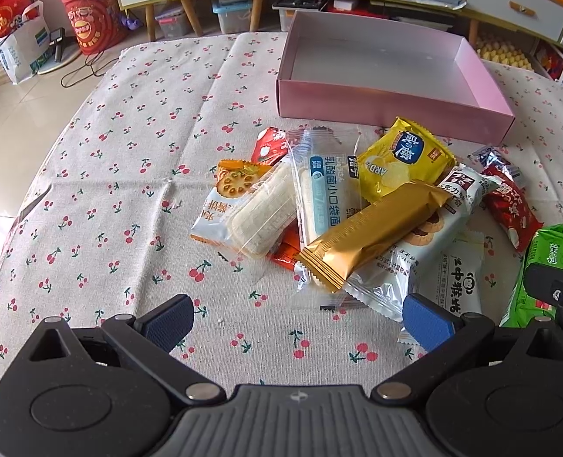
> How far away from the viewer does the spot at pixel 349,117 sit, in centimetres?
The depth is 29.8 cm.
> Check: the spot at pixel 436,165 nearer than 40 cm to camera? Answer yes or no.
Yes
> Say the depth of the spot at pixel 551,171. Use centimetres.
27.2 cm or so.
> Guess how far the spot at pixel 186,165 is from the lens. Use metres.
Close to 0.286 m.
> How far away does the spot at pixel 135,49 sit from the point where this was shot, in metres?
Around 0.429 m.
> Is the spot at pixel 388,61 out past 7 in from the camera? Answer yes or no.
Yes
